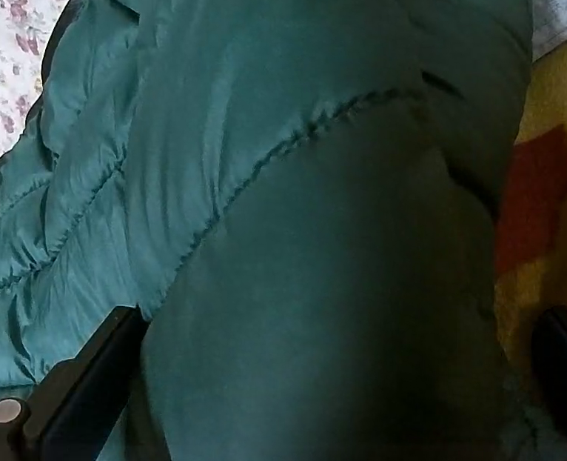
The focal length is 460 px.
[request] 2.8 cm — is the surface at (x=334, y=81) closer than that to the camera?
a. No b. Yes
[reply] a. No
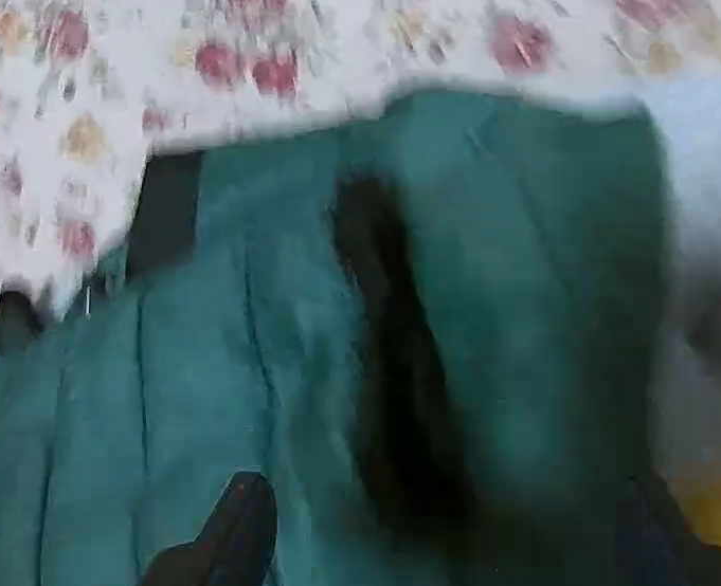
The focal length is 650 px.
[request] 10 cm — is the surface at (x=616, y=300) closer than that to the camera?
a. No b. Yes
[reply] a. No
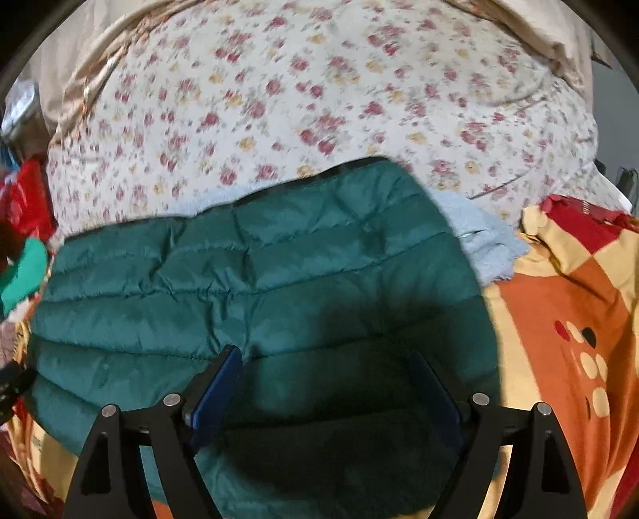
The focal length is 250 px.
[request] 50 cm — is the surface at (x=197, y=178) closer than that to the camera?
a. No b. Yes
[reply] b. Yes
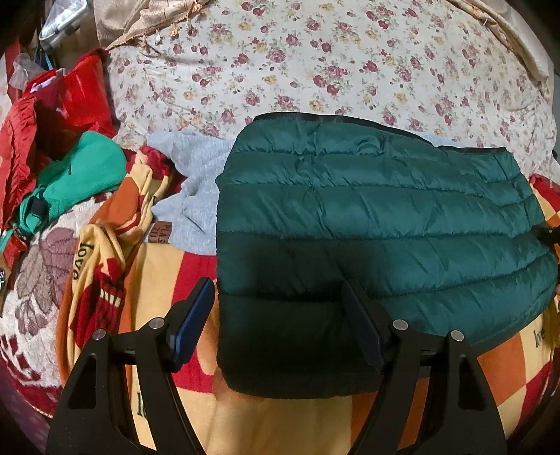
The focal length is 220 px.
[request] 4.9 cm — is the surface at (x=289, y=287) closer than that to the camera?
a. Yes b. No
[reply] b. No
